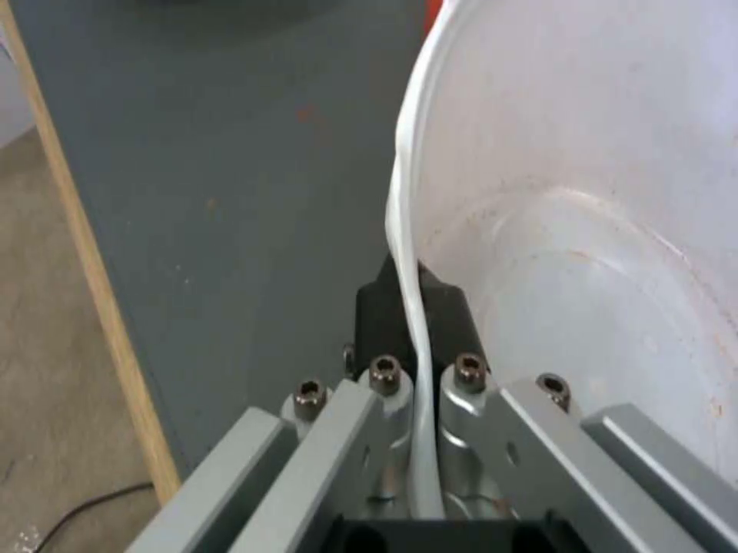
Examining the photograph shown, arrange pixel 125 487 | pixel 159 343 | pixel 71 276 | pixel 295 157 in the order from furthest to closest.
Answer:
pixel 71 276 > pixel 125 487 > pixel 295 157 > pixel 159 343

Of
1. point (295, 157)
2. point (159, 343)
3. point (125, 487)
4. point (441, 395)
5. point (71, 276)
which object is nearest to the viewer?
point (441, 395)

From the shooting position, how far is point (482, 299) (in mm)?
191

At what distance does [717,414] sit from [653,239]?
0.222ft

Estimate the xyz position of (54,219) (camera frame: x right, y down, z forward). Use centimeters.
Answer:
(-87.0, -11.7, 103.0)

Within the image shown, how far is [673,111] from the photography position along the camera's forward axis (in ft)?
0.56

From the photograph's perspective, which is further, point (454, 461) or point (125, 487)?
point (125, 487)

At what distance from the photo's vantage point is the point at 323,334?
7.29 inches

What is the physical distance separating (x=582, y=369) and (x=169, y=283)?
0.21 m

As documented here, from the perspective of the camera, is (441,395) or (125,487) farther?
(125,487)

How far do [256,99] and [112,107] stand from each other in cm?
8.7

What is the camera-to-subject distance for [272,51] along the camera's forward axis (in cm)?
25.8

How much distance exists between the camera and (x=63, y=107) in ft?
0.73

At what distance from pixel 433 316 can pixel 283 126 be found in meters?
0.16

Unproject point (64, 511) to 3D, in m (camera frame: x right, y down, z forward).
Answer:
(-0.637, 0.371, 0.779)

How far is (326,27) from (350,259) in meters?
0.15

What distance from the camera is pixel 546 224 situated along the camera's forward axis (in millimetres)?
201

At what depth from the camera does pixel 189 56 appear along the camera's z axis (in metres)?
0.25

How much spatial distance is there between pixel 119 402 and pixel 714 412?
1039 mm

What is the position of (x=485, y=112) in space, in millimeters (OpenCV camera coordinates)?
(54, -57, 172)

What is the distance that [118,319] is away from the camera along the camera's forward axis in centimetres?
17.3

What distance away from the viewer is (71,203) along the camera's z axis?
0.20m

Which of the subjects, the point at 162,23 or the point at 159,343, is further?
the point at 162,23
